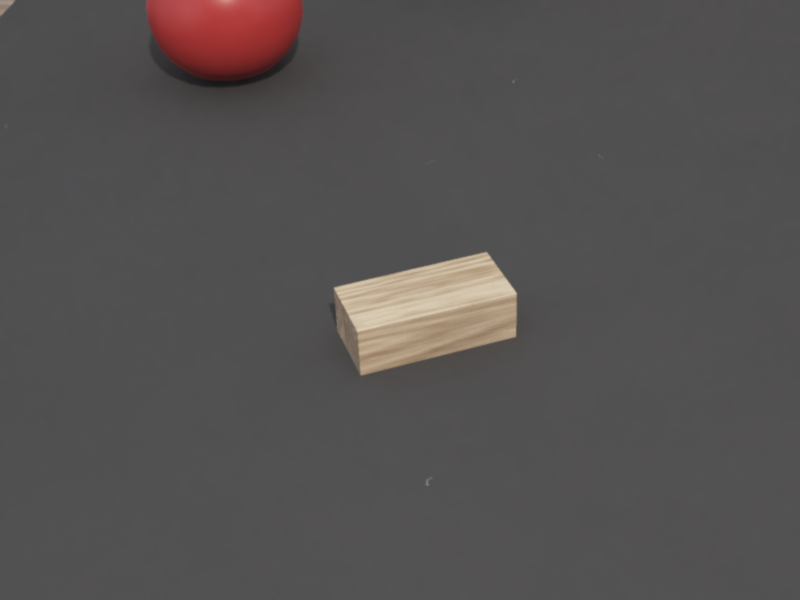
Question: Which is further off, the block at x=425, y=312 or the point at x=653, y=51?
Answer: the point at x=653, y=51

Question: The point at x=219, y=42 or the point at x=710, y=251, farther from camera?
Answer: the point at x=219, y=42

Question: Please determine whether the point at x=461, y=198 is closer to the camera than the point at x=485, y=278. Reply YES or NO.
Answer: NO

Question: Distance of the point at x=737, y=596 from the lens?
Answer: 33.0 centimeters

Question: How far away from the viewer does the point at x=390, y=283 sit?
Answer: 41.3 centimeters

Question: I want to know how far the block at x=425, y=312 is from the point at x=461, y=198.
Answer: 9.2 centimeters

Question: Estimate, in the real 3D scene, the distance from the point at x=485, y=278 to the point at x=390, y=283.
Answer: 2.9 centimeters

